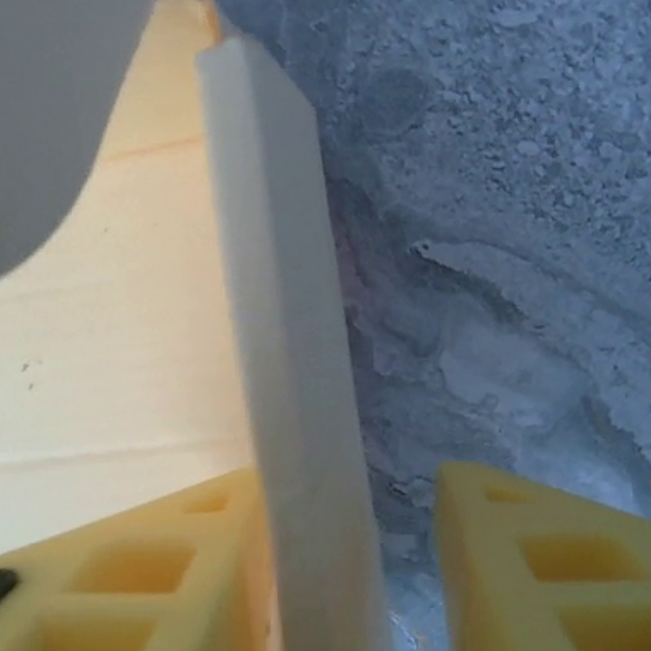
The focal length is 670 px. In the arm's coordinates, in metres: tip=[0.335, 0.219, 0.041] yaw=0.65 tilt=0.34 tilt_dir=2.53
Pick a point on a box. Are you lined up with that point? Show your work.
Box: pixel (5, 379)
Spot straight below the gripper: (355, 495)
Offset right in the image ≈ -0.065 m
Offset up in the image ≈ 0.009 m
Image right, in the arm's axes = (cos(yaw), sin(yaw)) = (cos(0.65), sin(0.65)) = (0.796, 0.605)
Image up, in the arm's axes = (-sin(yaw), cos(yaw)) = (-0.605, 0.796)
Move = offset right × image right + offset up × image up = -0.065 × (0.796, 0.605) + 0.009 × (-0.605, 0.796) = (-0.057, -0.032) m
Goal = tip + move = (0.335, 0.219) + (-0.057, -0.032) = (0.278, 0.187) m
Length of the move = √((-0.057)² + (-0.032)²) = 0.065 m
Lined up (within 0.02 m)? 0.065 ≥ 0.02, so no
